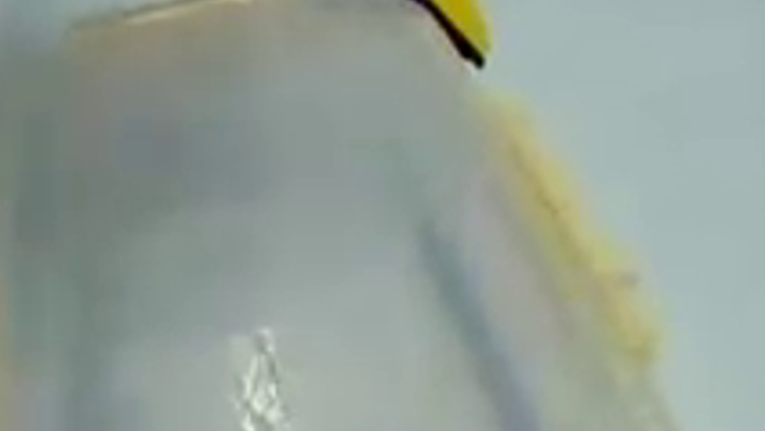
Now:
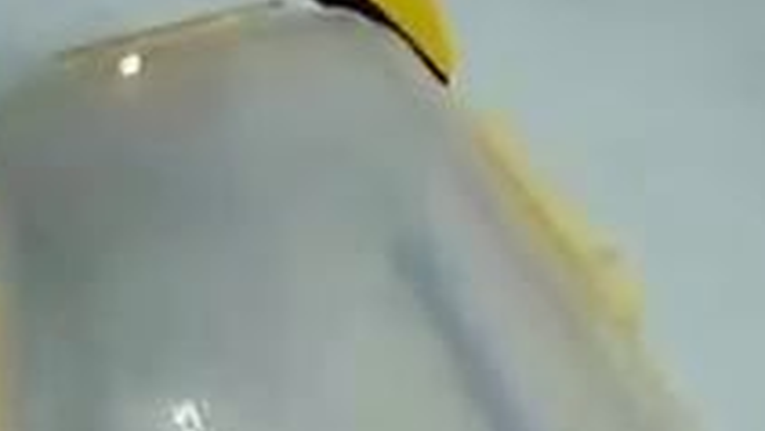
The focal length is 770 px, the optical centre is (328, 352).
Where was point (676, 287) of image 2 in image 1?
[712, 147]
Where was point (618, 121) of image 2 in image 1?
[662, 19]
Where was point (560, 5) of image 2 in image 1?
out of view
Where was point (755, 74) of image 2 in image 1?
out of view
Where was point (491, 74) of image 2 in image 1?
out of view
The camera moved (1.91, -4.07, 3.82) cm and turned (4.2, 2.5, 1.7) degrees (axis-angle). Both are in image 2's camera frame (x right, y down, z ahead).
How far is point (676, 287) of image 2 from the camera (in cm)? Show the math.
Match in image 1: (712, 147)
Lens distortion: too large to triangulate
Depth: about 22.4 cm
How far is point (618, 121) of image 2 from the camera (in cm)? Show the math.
Match in image 1: (662, 19)
Lens distortion: too large to triangulate
Depth: about 27.6 cm
